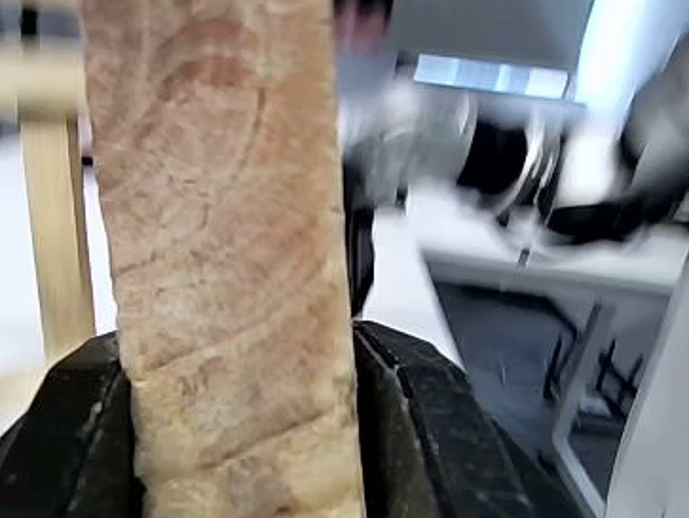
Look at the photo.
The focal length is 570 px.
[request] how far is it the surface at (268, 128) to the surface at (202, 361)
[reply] 30 mm
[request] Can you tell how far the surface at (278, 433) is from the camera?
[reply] 71 mm
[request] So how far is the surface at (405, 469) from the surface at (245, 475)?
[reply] 20 mm
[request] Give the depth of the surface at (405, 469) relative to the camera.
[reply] 65 mm
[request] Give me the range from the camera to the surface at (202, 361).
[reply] 70 mm
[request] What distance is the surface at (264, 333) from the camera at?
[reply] 71 mm
